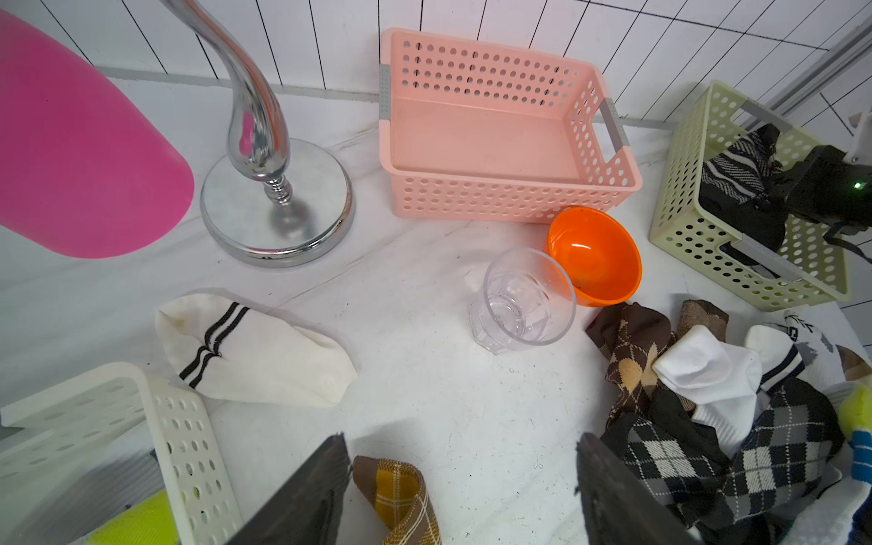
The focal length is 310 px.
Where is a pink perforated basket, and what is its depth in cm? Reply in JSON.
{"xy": [495, 197], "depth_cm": 33.6}
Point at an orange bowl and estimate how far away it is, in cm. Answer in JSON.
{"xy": [597, 257], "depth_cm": 36.9}
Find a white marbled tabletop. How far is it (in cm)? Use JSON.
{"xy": [448, 400], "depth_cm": 29.5}
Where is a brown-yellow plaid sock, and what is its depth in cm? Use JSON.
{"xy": [400, 495], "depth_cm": 23.1}
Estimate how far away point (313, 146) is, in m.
0.346
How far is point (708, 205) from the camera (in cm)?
43.0
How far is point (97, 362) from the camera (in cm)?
24.9
